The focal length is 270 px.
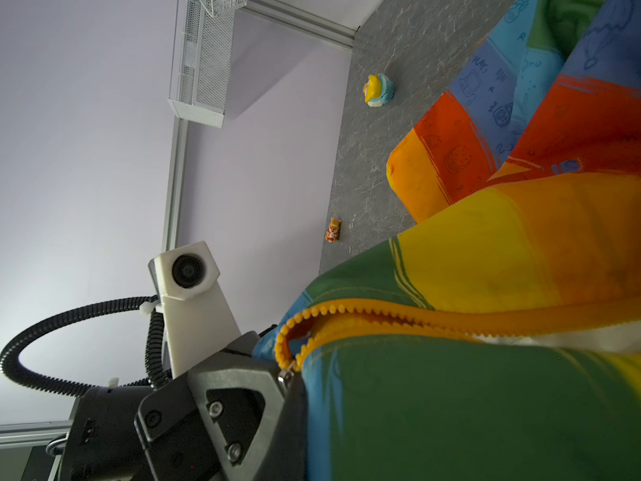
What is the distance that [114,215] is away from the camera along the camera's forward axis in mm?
601

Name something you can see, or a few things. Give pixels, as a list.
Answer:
- zipper [378, 312]

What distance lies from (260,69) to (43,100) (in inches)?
18.36

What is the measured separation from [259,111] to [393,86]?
35.0cm

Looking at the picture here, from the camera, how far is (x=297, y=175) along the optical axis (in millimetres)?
703

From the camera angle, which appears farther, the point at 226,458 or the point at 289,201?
the point at 289,201

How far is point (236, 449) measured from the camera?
0.444 feet

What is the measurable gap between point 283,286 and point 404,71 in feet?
1.743

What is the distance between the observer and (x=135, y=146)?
593 millimetres

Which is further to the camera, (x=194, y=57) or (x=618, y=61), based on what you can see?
(x=194, y=57)

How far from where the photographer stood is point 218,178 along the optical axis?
2.138ft

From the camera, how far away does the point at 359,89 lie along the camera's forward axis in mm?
590

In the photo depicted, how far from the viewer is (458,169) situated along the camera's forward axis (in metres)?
0.308

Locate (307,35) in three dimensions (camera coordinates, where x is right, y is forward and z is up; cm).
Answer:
(-3.5, 66.5, 48.6)

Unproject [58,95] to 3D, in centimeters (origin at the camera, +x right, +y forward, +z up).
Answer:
(-55.9, 53.7, 28.8)

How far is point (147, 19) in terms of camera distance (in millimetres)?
564

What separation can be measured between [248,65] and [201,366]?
0.686m
